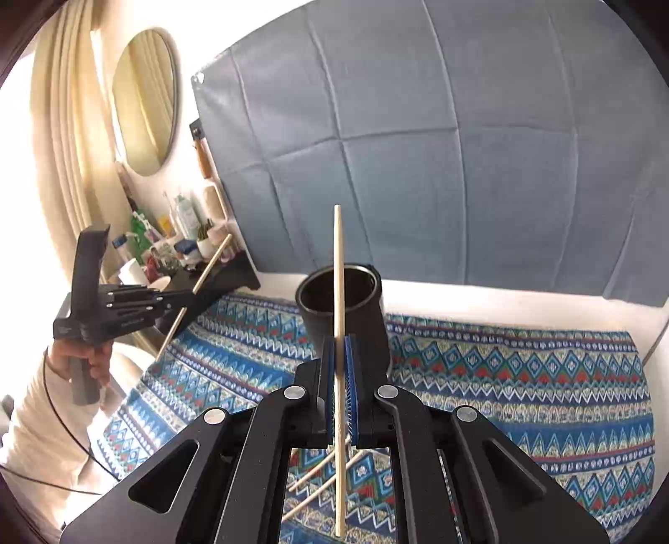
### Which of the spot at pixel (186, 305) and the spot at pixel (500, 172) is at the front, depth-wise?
The spot at pixel (186, 305) sits closer.

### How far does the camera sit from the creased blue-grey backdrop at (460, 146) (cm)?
Maybe 33.2 centimetres.

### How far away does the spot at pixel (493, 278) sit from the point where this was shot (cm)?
The camera is 43.5 centimetres from the spot at pixel (493, 278).

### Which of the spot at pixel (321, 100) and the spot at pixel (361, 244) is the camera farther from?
Looks like the spot at pixel (361, 244).

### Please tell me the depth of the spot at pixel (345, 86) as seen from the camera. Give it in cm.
Approximately 35.2 centimetres.

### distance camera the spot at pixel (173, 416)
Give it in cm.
It's roughly 36.6 centimetres from the lens.

